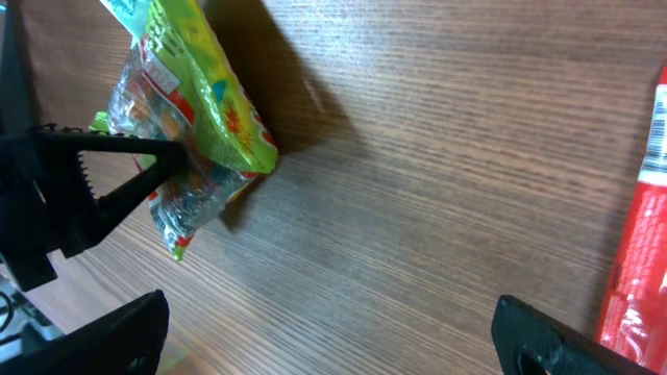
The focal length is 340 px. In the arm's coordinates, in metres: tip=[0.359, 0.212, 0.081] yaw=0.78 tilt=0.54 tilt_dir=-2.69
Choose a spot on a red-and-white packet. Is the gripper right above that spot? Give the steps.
Red-and-white packet: at (633, 319)
Spot straight below the gripper: (421, 215)
Gap right in the picture: about 0.087 m
Gap up in the picture: about -0.023 m
Picture right, in the arm's axes = (cos(yaw), sin(yaw)) = (cos(0.78), sin(0.78)) = (0.711, 0.703)
Picture up, in the arm's axes = (-sin(yaw), cos(yaw)) = (-0.703, 0.711)
Move = gap right * picture right + gap up * picture up = 0.087 * (0.711, 0.703) + (-0.023) * (-0.703, 0.711) = (0.078, 0.045) m
Target = tip + move = (0.359, 0.212) + (0.078, 0.045) = (0.437, 0.257) m
Distance to move = sqrt(0.078^2 + 0.045^2) = 0.090 m
Lined up (within 0.02 m)? 0.090 >= 0.02, so no
